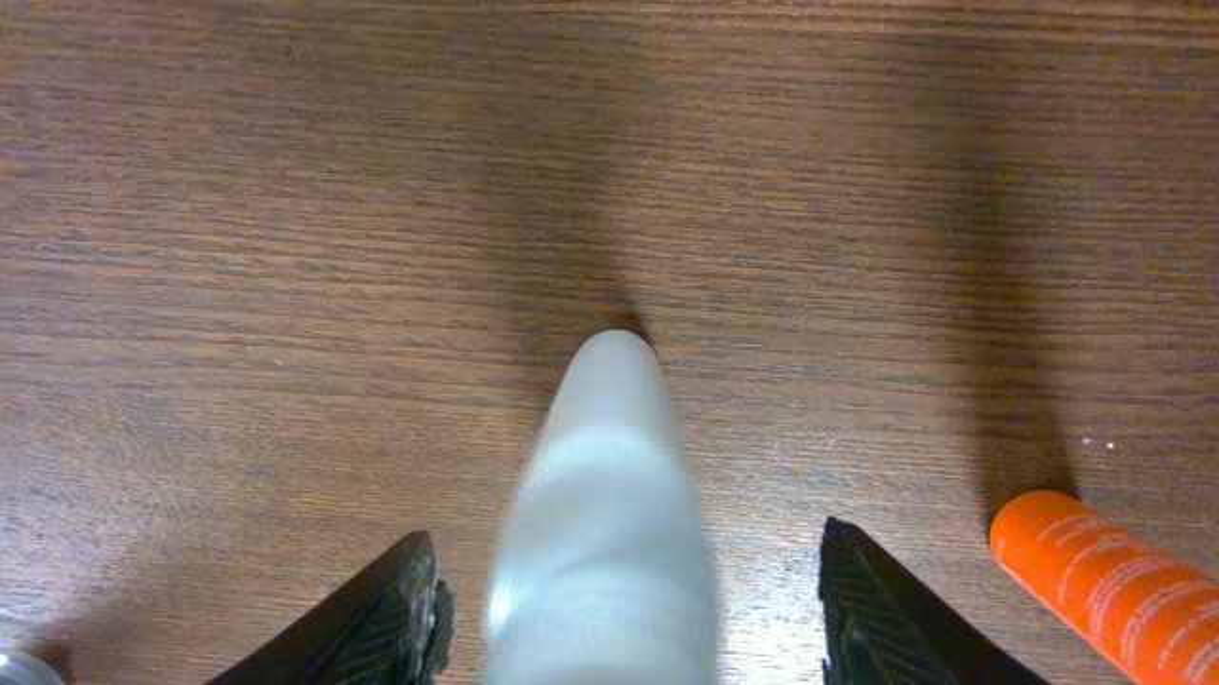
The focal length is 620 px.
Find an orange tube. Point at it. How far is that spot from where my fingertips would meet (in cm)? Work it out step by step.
Where the fingertips would meet: pixel (602, 567), depth ~ 9.5 cm
Orange tube: pixel (1136, 600), depth ~ 13.2 cm
Forward = object depth - fingertip depth = 13.2 - 9.5 = 3.7 cm
Right of the fingertips ~ 11.5 cm
Down from the fingertips ~ 2.1 cm
Distance = sqrt(forward**2 + right**2 + down**2) = sqrt(3.7**2 + 11.5**2 + 2.1**2) = 12.3 cm
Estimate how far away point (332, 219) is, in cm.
16.6
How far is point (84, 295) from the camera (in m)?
0.172
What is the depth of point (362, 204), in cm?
16.5
